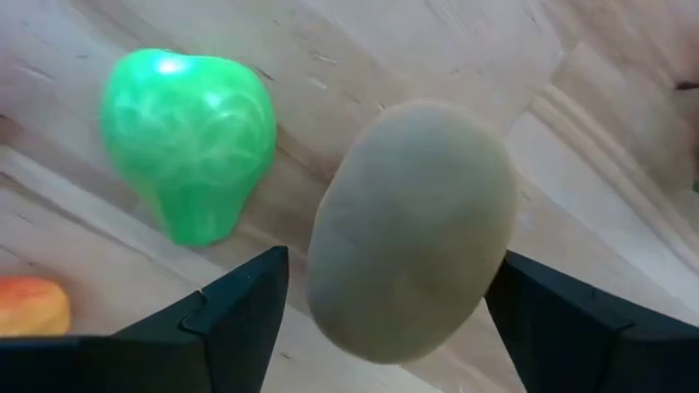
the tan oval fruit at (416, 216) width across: 0.046 m
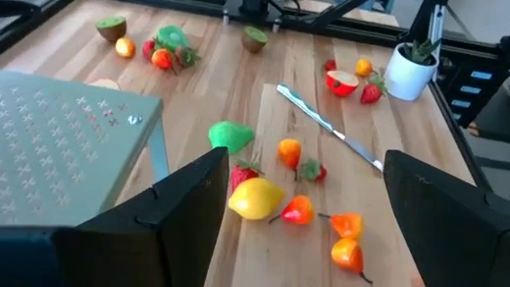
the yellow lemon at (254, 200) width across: 0.045 m
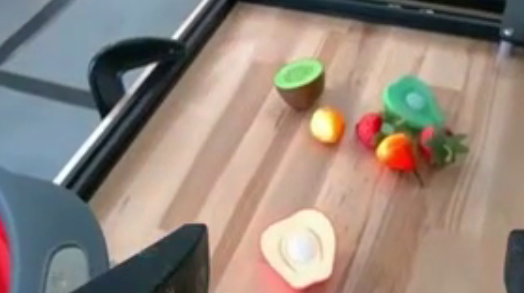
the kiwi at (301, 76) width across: 0.045 m
